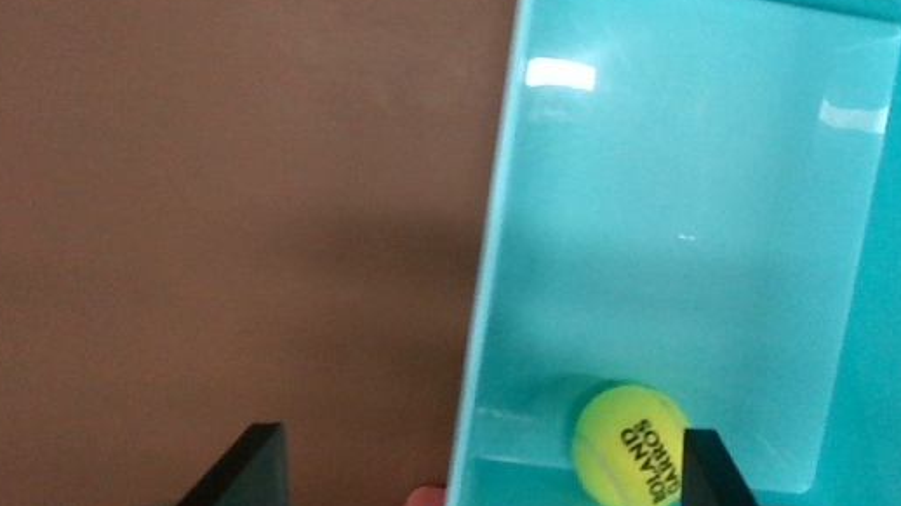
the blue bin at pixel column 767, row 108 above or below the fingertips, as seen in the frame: above
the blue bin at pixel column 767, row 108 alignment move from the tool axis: right 0.152 meters, up 0.086 meters
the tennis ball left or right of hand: right
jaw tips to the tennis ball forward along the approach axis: 0.177 meters
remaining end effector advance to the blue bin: 0.246 meters
